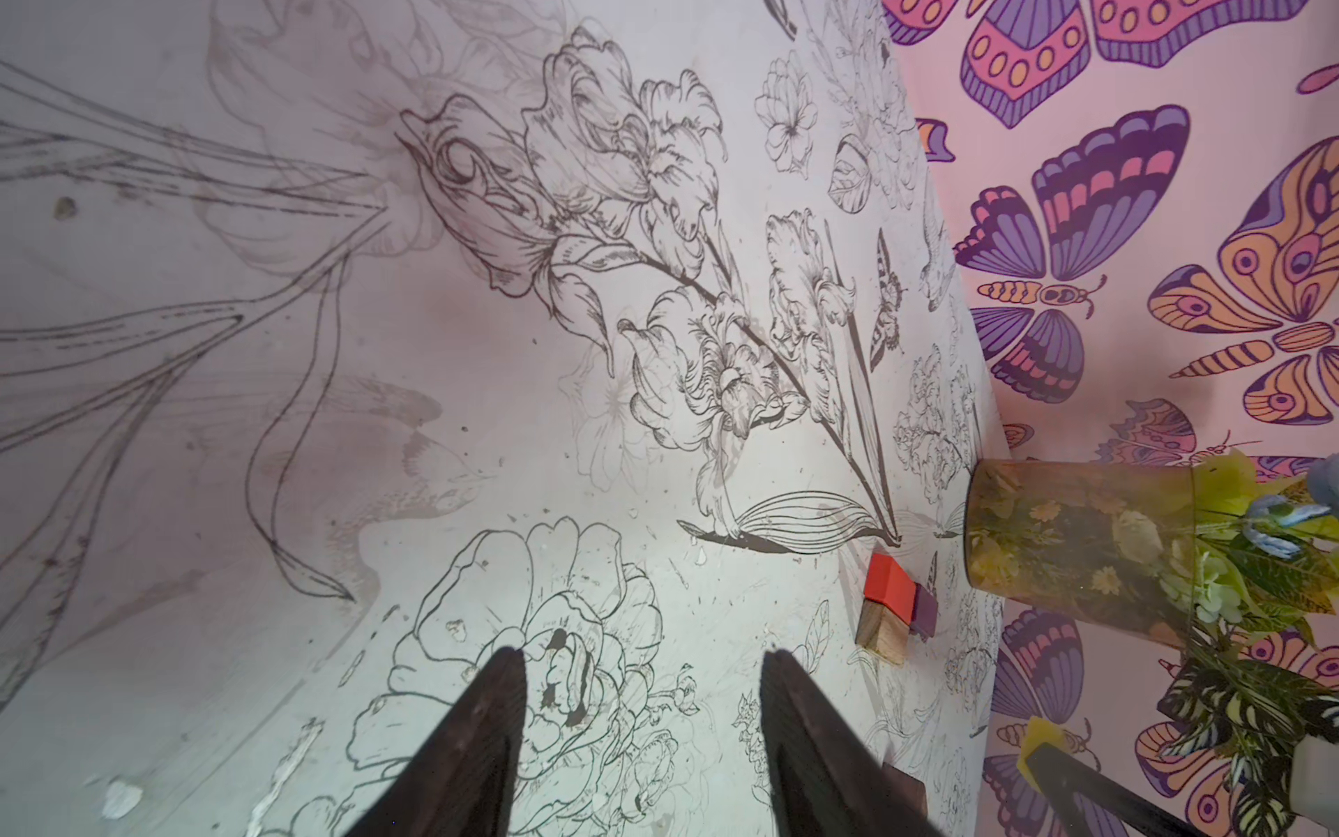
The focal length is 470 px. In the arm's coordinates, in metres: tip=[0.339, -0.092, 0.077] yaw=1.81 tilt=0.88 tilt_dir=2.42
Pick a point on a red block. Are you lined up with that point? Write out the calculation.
Red block: pixel (890, 588)
Going straight down, the gripper lands at: (493, 588)
Offset right in the image ≈ 0.288 m
Offset up in the image ≈ -0.069 m
Image right, in the arm's axes = (cos(yaw), sin(yaw)) = (cos(1.81), sin(1.81)) = (-0.237, 0.972)
Image up, in the arm's axes = (-sin(yaw), cos(yaw)) = (-0.972, -0.237)
Move = offset right × image right + offset up × image up = 0.288 × (-0.237, 0.972) + (-0.069) × (-0.972, -0.237) = (-0.001, 0.296) m
Target = tip + move = (0.339, -0.092) + (-0.001, 0.296) = (0.338, 0.204) m
Distance to move = √((-0.001)² + 0.296²) = 0.296 m
Lined up (within 0.02 m)? 0.296 ≥ 0.02, so no
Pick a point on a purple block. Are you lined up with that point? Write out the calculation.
Purple block: pixel (927, 608)
Going straight down, the gripper lands at: (493, 588)
Offset right in the image ≈ 0.373 m
Offset up in the image ≈ -0.107 m
Image right, in the arm's axes = (cos(yaw), sin(yaw)) = (cos(1.81), sin(1.81)) = (-0.237, 0.972)
Image up, in the arm's axes = (-sin(yaw), cos(yaw)) = (-0.972, -0.237)
Move = offset right × image right + offset up × image up = 0.373 × (-0.237, 0.972) + (-0.107) × (-0.972, -0.237) = (0.016, 0.388) m
Target = tip + move = (0.339, -0.092) + (0.016, 0.388) = (0.355, 0.296) m
Distance to move = √(0.016² + 0.388²) = 0.388 m
Lined up (within 0.02 m)? 0.388 ≥ 0.02, so no
